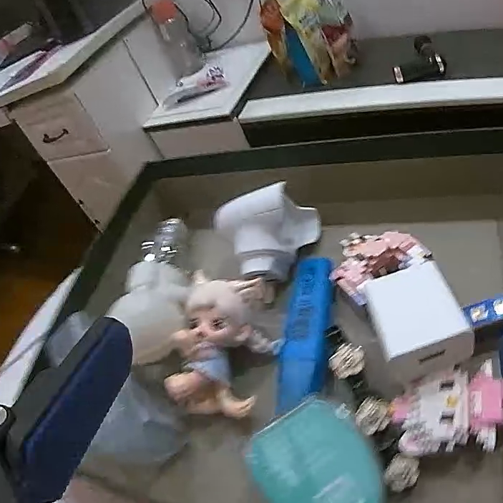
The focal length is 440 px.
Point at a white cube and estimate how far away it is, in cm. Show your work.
Position in the image: (418, 324)
Edges: (377, 338), (459, 304)
Apparent size = √((459 - 377)² + (338 - 304)²) = 89 px
Actual size ≈ 3.9 cm
Distance from the camera = focal length × actual size / apparent size = 440 × 3.9 / 89 = 19.3 cm
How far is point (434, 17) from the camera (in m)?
1.131
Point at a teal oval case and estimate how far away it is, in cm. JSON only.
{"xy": [321, 472], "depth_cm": 15.9}
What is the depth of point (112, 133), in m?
1.070
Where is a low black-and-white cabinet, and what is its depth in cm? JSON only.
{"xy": [464, 93], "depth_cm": 90.5}
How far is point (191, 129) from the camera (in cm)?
113.9
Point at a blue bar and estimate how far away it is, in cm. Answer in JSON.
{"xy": [303, 330], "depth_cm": 23.5}
